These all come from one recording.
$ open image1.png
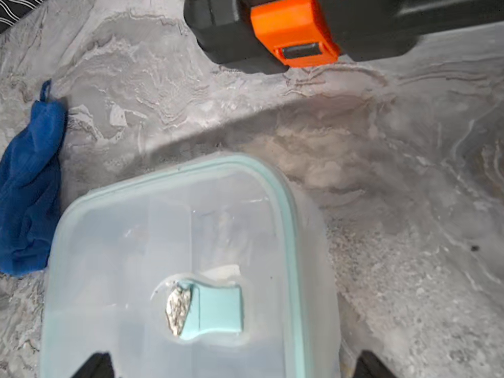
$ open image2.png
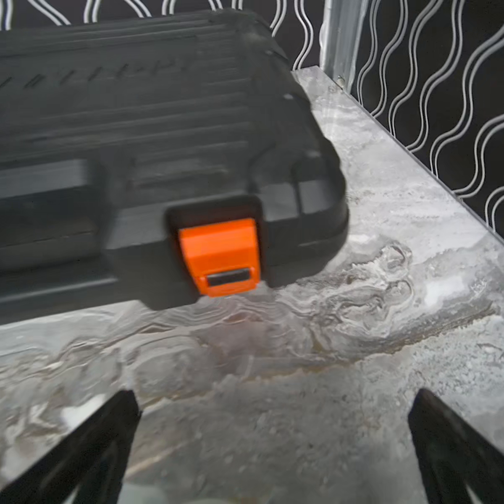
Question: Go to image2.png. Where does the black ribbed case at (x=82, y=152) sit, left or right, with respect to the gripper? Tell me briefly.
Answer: Left!

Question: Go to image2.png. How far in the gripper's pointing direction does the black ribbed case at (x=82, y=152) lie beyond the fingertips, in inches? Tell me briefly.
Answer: Estimated 3.6 inches.

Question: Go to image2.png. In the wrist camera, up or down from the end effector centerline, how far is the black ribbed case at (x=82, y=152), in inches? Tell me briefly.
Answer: Estimate: 2.5 inches up.

